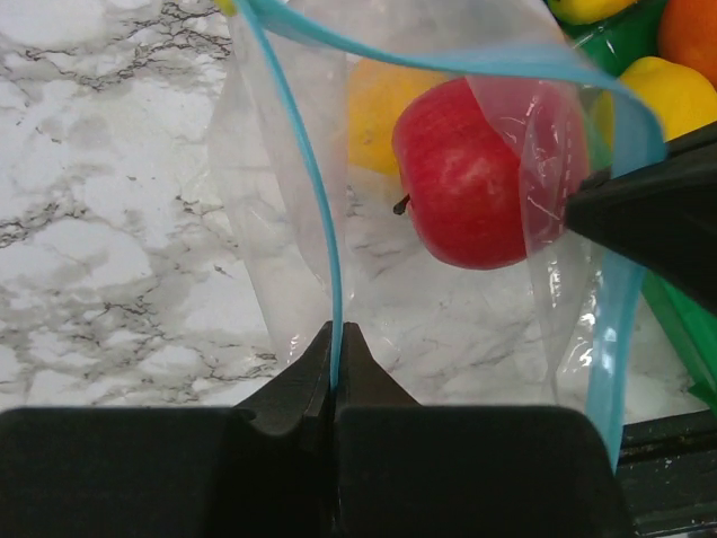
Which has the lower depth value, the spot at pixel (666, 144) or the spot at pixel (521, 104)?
the spot at pixel (666, 144)

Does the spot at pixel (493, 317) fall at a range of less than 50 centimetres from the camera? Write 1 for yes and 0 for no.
1

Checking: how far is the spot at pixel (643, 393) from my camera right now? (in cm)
30.9 centimetres

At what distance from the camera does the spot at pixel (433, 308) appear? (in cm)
30.3 centimetres

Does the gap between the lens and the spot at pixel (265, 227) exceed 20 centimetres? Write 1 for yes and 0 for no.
1

